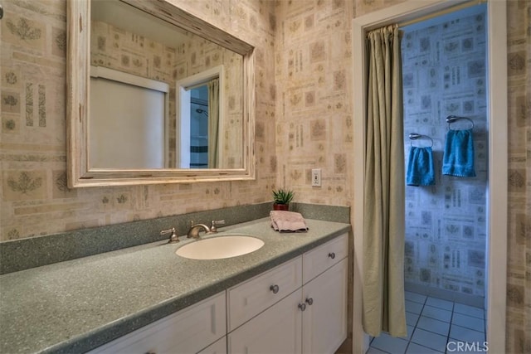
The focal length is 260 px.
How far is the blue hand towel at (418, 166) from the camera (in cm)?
243.8
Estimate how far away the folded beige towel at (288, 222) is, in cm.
144.8
